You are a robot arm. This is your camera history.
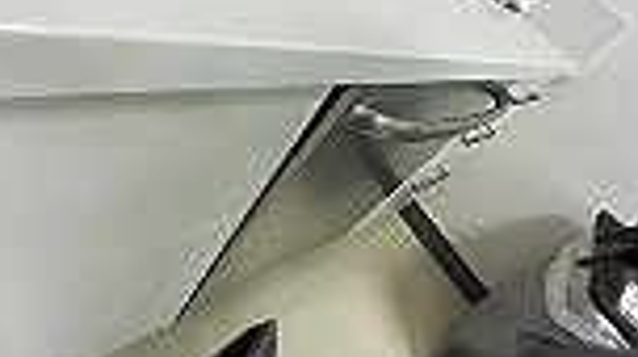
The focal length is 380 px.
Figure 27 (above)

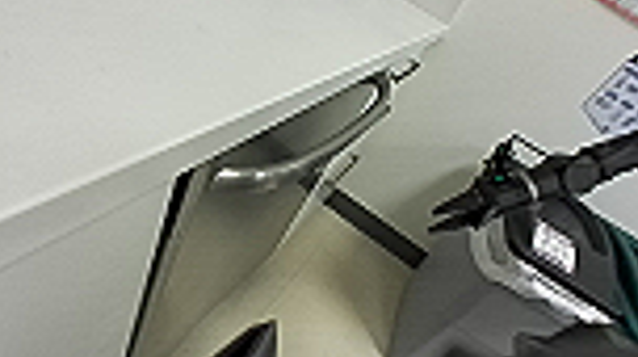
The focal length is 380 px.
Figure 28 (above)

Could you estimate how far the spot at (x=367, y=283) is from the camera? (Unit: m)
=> 1.48
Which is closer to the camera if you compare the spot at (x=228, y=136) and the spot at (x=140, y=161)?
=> spot at (x=140, y=161)
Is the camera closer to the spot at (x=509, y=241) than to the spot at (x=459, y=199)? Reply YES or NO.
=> NO
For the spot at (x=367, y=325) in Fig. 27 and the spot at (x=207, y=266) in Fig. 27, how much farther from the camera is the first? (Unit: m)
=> 0.55
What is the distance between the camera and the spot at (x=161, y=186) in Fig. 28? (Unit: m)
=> 0.36
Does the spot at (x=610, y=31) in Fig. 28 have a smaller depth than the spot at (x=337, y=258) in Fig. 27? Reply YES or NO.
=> YES
